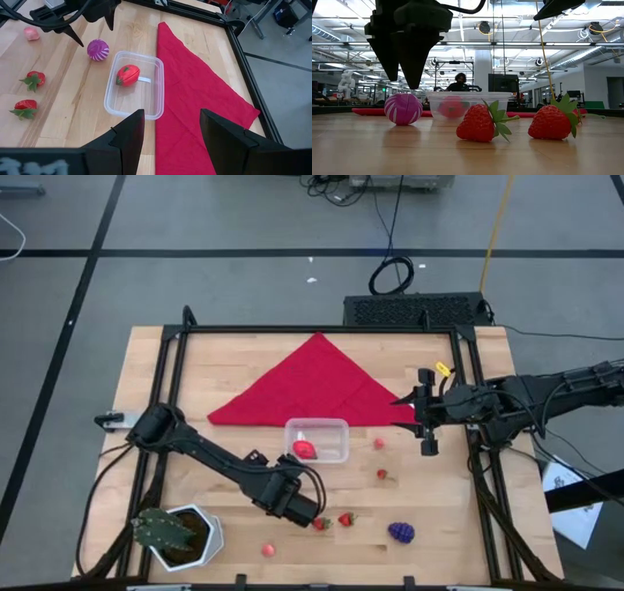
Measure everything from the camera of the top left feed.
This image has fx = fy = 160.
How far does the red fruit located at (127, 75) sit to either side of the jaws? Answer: 7.7 cm left, approximately.
